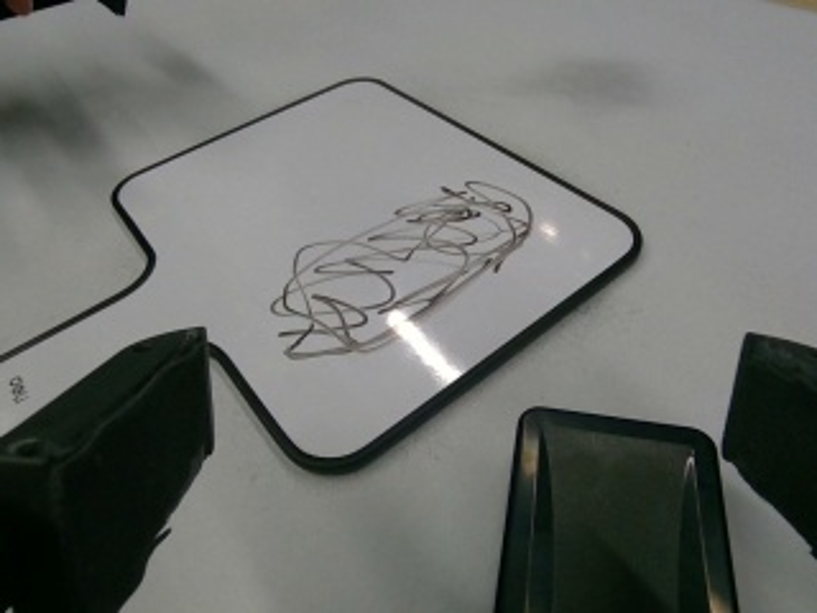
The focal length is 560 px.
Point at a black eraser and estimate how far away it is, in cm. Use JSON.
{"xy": [616, 519], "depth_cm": 12.7}
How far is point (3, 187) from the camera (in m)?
0.292
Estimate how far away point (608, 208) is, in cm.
23.2
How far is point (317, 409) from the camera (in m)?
0.179
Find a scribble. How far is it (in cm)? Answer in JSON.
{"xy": [402, 269], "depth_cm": 21.8}
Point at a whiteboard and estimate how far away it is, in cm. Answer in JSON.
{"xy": [254, 218], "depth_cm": 25.0}
